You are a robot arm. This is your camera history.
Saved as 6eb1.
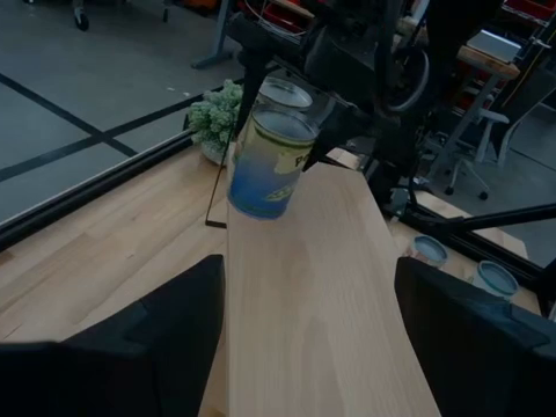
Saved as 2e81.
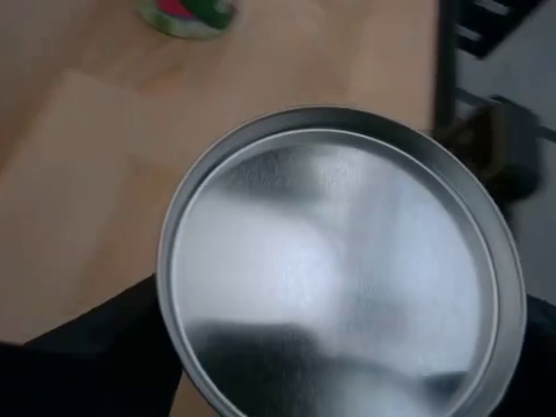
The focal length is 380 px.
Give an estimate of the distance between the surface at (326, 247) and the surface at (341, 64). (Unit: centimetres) 20.0
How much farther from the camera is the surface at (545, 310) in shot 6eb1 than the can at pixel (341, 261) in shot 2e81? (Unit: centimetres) 60.7
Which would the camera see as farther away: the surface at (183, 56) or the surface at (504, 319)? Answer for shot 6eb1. surface at (183, 56)
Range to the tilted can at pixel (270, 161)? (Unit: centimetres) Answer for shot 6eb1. 35.5
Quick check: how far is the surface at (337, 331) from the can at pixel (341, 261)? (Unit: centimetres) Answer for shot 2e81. 1.4
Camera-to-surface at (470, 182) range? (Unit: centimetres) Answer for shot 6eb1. 317.0
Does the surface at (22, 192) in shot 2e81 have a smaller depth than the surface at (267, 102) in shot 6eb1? yes
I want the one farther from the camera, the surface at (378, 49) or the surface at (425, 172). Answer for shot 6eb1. surface at (425, 172)
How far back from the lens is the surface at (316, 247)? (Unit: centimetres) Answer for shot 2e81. 8.0
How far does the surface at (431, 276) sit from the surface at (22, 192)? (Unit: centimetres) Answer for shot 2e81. 16.4
